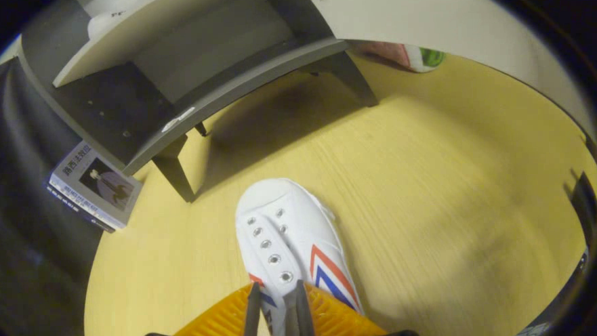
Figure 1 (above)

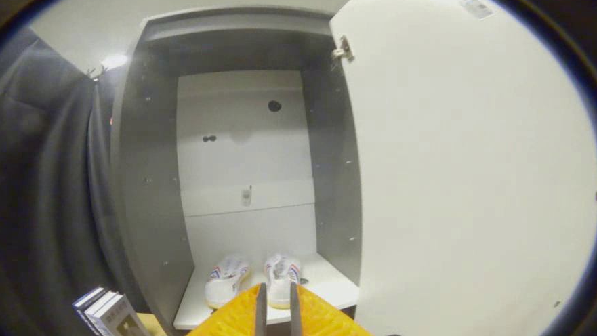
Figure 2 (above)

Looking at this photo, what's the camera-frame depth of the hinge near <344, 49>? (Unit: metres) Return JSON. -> {"value_m": 0.326}
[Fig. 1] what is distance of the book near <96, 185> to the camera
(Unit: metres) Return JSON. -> {"value_m": 0.380}
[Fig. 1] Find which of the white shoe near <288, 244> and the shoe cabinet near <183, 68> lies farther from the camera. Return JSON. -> {"value": "shoe cabinet"}
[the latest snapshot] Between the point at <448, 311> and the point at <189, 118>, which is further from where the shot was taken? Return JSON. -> {"value": "point at <189, 118>"}
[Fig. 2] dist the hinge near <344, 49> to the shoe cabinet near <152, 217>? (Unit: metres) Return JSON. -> {"value_m": 0.444}
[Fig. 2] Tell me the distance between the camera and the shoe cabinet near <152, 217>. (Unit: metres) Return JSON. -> {"value_m": 0.282}
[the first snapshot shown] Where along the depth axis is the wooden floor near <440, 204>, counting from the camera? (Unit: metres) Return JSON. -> {"value_m": 0.169}
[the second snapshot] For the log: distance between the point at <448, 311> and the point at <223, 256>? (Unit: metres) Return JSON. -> {"value_m": 0.535}
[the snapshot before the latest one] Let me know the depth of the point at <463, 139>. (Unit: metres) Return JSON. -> {"value_m": 0.203}
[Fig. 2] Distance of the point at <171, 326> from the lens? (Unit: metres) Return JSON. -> {"value_m": 0.210}
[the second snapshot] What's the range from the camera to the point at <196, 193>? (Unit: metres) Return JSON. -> {"value_m": 0.514}
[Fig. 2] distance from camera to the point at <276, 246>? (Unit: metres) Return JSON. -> {"value_m": 0.563}
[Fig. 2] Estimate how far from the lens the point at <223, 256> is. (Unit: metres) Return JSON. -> {"value_m": 0.521}
